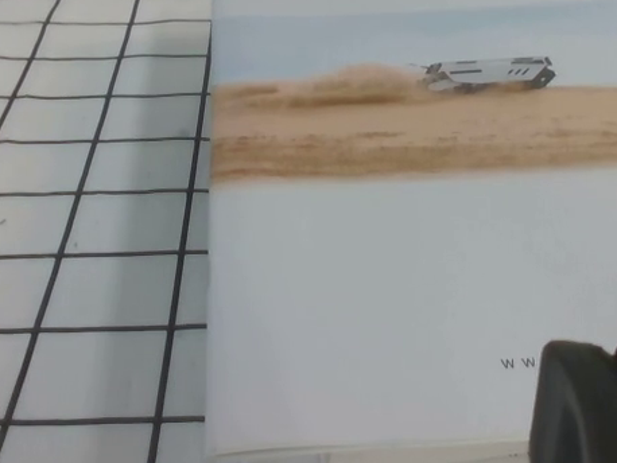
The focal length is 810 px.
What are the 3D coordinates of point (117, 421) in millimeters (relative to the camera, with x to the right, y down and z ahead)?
(-63, 63, 269)

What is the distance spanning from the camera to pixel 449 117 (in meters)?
0.307

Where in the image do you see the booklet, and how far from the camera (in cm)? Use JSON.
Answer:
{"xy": [430, 234], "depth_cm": 25.9}

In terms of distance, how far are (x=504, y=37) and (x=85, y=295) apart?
0.206 metres

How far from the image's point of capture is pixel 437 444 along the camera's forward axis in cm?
20.4

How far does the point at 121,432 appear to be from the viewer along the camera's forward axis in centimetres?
26.6

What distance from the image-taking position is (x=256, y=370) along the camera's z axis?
0.221 m

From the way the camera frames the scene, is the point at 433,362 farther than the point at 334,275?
No

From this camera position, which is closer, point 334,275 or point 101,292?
point 334,275

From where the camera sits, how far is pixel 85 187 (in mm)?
364

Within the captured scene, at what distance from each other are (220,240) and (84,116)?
7.19 inches

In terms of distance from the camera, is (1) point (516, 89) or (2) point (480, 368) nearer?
(2) point (480, 368)

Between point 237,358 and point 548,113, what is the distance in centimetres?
15.9

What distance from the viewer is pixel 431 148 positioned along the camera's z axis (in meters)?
0.293

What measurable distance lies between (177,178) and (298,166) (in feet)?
0.325

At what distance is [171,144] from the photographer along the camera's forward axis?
388 millimetres

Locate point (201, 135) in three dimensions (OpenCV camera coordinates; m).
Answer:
(-0.052, -0.047, 0.393)

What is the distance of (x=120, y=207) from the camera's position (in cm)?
35.3
